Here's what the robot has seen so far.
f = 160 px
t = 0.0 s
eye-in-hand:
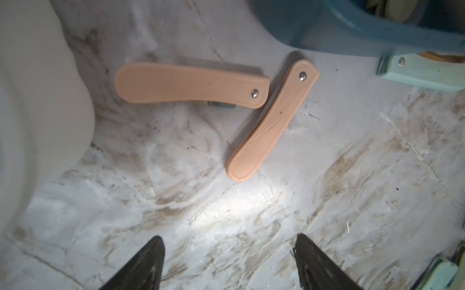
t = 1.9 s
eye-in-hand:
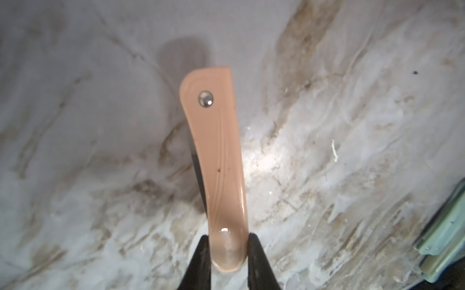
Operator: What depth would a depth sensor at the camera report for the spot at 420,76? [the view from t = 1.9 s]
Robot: approx. 10.6 cm
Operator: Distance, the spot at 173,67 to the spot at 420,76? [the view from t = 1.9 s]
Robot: approx. 15.2 cm
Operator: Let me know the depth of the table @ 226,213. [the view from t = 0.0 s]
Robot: approx. 14.7 cm
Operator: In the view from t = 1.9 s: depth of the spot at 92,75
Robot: approx. 6.6 cm
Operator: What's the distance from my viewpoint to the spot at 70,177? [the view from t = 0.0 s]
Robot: approx. 11.3 cm
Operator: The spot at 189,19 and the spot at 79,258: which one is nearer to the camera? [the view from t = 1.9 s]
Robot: the spot at 189,19
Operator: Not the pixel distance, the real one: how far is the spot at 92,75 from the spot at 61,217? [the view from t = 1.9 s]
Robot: approx. 7.1 cm
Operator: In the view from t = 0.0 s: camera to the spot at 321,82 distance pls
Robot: approx. 13.0 cm
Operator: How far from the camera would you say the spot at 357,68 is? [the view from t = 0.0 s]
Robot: approx. 13.2 cm
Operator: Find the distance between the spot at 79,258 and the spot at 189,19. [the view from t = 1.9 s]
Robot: approx. 13.5 cm
